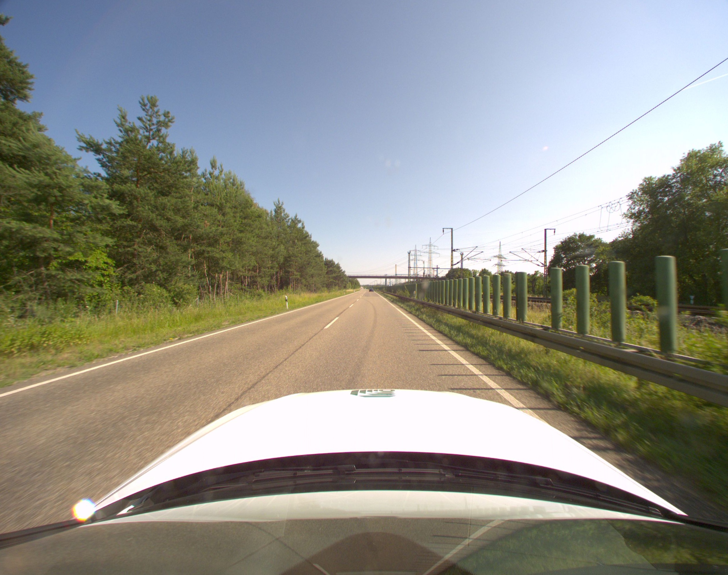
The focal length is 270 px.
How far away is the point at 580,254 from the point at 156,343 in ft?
263

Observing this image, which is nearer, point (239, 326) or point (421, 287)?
point (239, 326)

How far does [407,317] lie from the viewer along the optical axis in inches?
548

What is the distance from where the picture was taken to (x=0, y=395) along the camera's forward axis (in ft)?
13.4

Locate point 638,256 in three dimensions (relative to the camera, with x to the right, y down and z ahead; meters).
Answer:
(41.25, -4.41, 41.67)

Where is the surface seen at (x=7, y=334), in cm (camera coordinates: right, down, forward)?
(-948, 125, 714)

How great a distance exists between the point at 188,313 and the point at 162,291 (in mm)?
2447

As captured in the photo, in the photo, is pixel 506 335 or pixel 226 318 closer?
pixel 506 335

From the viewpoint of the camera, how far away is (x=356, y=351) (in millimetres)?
6560

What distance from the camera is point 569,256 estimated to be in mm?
69840

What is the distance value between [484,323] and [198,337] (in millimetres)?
9106

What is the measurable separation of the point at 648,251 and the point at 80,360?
199 feet

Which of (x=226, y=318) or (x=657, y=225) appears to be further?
(x=657, y=225)

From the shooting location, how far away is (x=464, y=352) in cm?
631

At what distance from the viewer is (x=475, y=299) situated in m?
9.41

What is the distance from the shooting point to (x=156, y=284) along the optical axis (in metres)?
14.4

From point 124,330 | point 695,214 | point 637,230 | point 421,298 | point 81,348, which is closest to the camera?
point 81,348

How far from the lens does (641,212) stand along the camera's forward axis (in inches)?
1546

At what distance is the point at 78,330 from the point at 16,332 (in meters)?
1.10

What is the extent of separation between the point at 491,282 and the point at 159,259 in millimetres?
15698

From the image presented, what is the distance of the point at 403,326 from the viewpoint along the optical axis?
10.8m

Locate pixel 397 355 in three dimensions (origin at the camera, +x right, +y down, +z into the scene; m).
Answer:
(0.64, 1.57, 6.25)

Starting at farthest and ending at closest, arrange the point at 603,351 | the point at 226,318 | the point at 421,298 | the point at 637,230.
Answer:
the point at 637,230
the point at 421,298
the point at 226,318
the point at 603,351
